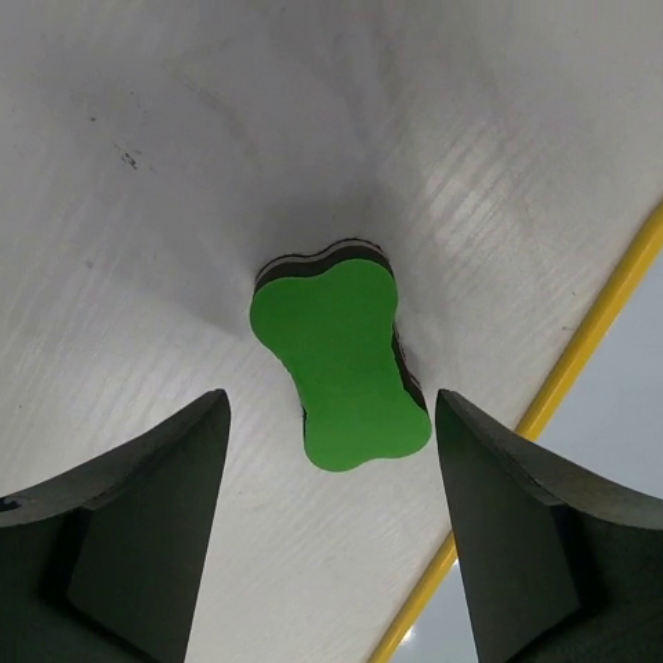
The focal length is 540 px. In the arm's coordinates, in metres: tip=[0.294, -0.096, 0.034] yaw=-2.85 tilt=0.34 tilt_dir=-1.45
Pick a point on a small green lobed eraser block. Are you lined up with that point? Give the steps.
Small green lobed eraser block: at (322, 310)
Going straight down, the gripper lands at: (328, 384)
Offset right in the image ≈ -0.001 m
Offset up in the image ≈ 0.024 m
Image right, in the arm's axes = (cos(yaw), sin(yaw)) = (cos(-2.85), sin(-2.85)) = (-0.958, -0.287)
Image up, in the arm's axes = (-sin(yaw), cos(yaw)) = (0.287, -0.958)
Move = offset right × image right + offset up × image up = -0.001 × (-0.958, -0.287) + 0.024 × (0.287, -0.958) = (0.008, -0.023) m
Target = tip + move = (0.294, -0.096) + (0.008, -0.023) = (0.302, -0.119) m
Length of the move = √(0.008² + (-0.023)²) = 0.024 m
Lined up (within 0.02 m)? 0.024 ≥ 0.02, so no
